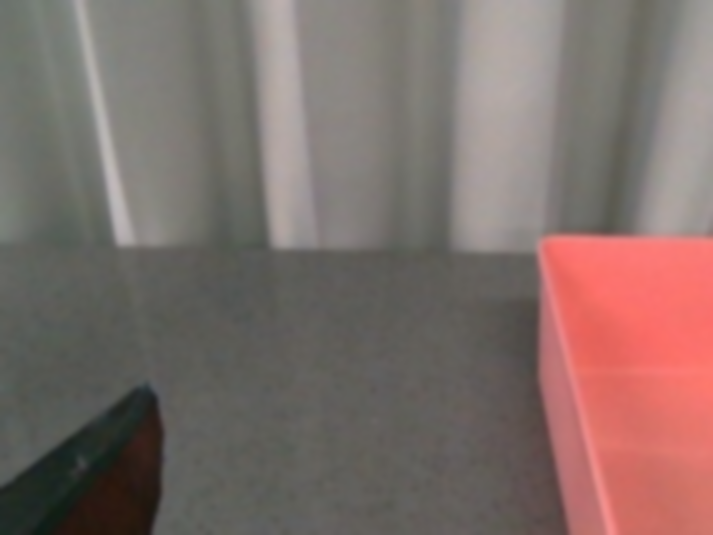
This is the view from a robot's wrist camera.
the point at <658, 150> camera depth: 652 millimetres
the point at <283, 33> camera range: 610 millimetres
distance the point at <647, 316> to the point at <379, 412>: 193 millimetres
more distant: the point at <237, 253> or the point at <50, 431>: the point at <237, 253>
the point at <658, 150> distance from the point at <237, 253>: 374 millimetres
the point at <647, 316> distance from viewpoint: 531 millimetres
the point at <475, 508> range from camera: 459 millimetres
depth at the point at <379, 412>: 533 millimetres
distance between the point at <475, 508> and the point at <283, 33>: 373 millimetres
